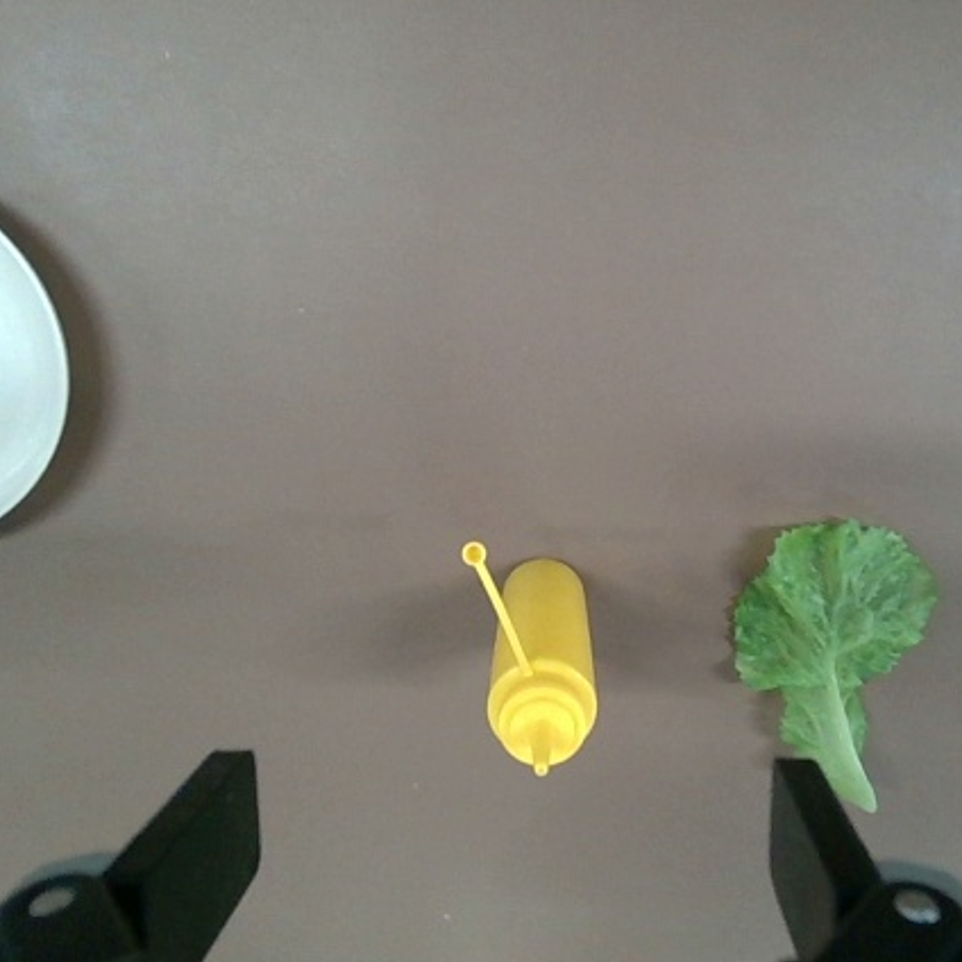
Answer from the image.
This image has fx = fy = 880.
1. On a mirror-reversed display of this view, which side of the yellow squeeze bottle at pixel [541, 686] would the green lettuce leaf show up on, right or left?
Left.
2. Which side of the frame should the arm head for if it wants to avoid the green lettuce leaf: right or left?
Left.
